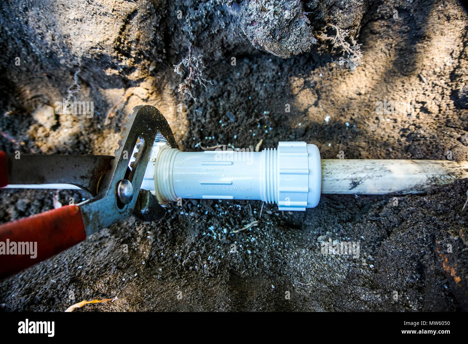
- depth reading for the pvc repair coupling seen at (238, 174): 8.8 inches
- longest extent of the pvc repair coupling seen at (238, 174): 4.9 inches
